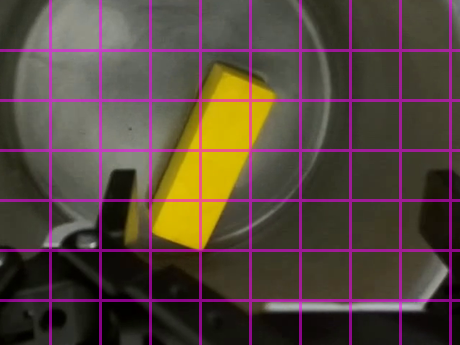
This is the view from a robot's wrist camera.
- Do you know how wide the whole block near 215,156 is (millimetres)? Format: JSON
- {"value_mm": 32}
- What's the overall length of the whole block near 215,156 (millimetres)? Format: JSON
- {"value_mm": 84}
